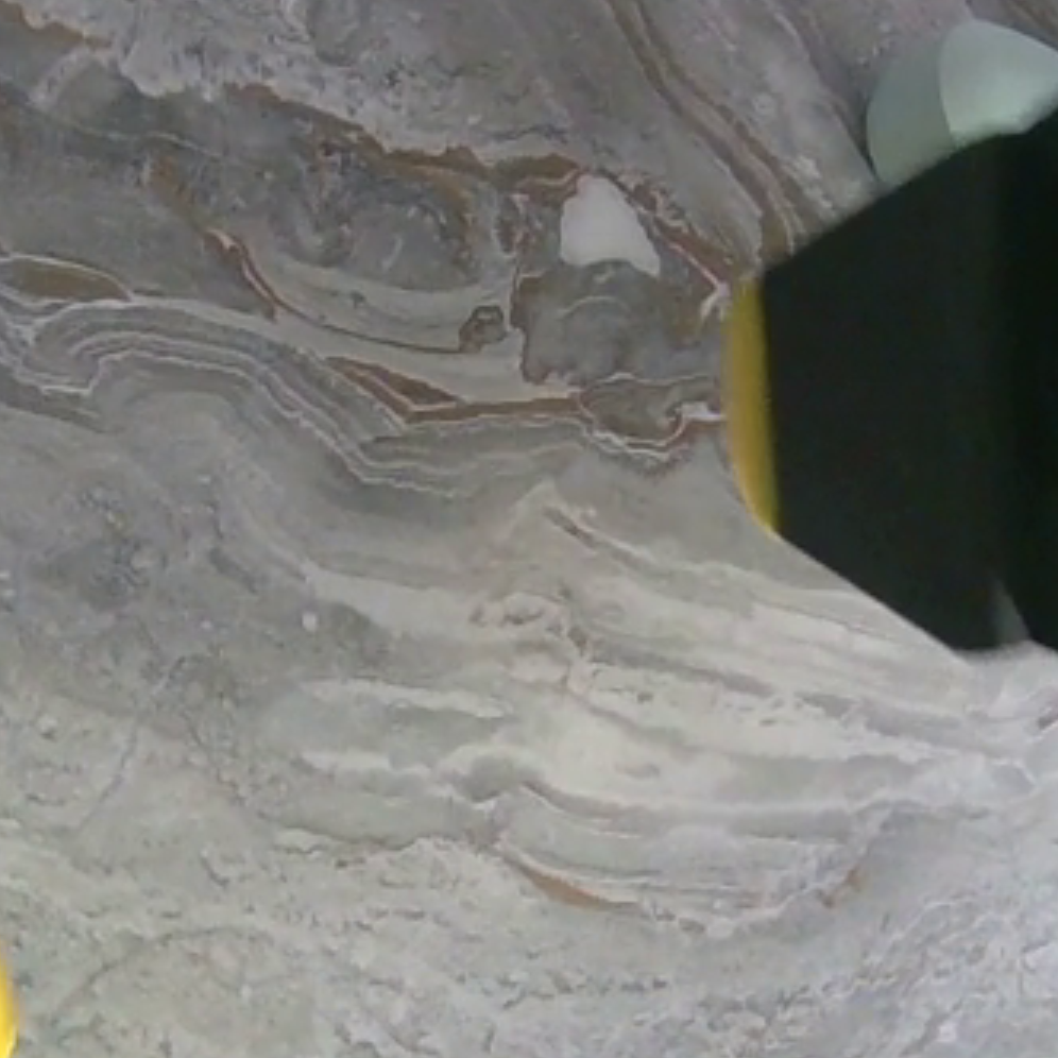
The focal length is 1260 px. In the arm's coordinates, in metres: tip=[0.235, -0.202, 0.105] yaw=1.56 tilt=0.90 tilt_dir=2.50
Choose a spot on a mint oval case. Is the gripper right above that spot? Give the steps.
Mint oval case: pixel (967, 87)
Where the gripper would land: (215, 909)
Error right in the image: about 0.131 m
Error up in the image: about 0.154 m
Image right, in the arm's axes = (cos(yaw), sin(yaw)) = (cos(1.56), sin(1.56)) = (0.011, 1.000)
Image up, in the arm's axes = (-sin(yaw), cos(yaw)) = (-1.000, 0.011)
Move = error right * image right + error up * image up = 0.131 * (0.011, 1.000) + 0.154 * (-1.000, 0.011) = (-0.153, 0.133) m
Goal = tip + move = (0.235, -0.202) + (-0.153, 0.133) = (0.082, -0.069) m
Length of the move = sqrt((-0.153)^2 + 0.133^2) = 0.203 m
Lined up (within 0.02 m)? 0.203 >= 0.02, so no
